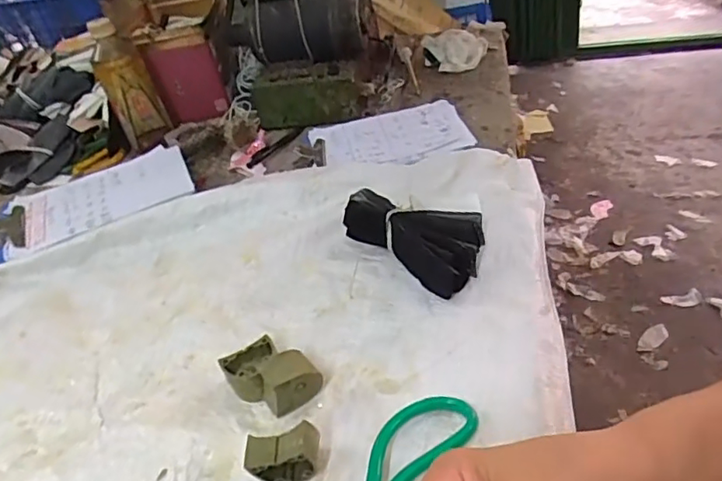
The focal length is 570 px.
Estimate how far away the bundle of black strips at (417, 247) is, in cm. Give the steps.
Edge pixels: (343, 217), (483, 246)
Physical size ≈ 14.2 cm
Size in the image = √((483 − 343)² + (246 − 217)²) = 143 px
Distance = focal length × physical size ÷ size in the image = 570 × 14.2 ÷ 143 = 56.6 cm
